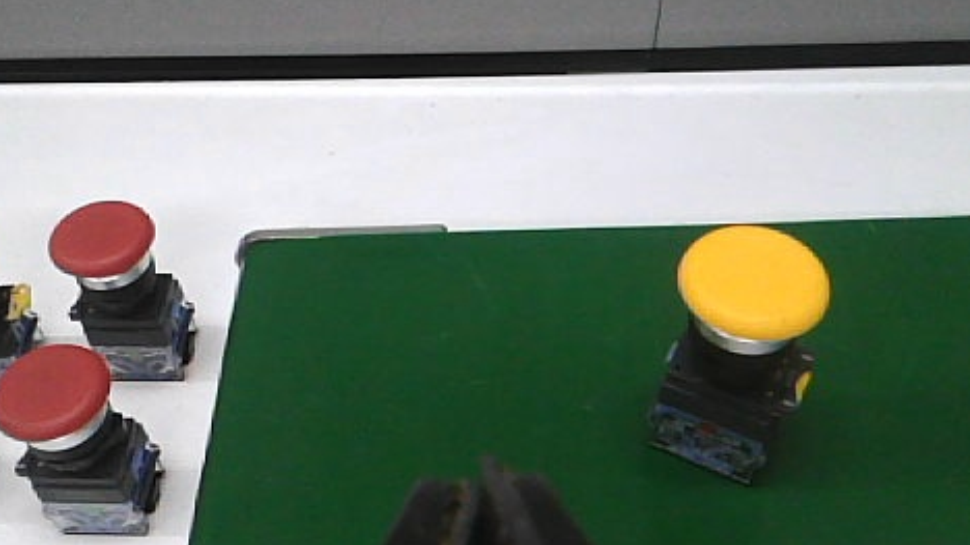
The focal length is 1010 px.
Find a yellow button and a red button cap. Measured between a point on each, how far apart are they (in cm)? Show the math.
Yellow button: pixel (749, 278), depth ≈ 27.2 cm
Red button cap: pixel (104, 237), depth ≈ 37.8 cm
Offset in the image plane ≈ 21.1 cm
Depth offset = 37.8 - 27.2 = 10.6 cm
Distance = sqrt(offset in the image plane^2 + depth offset^2) = sqrt(21.1^2 + 10.6^2) = 23.6 cm
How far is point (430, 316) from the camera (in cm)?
35.7
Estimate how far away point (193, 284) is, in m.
0.463
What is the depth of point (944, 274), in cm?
36.2
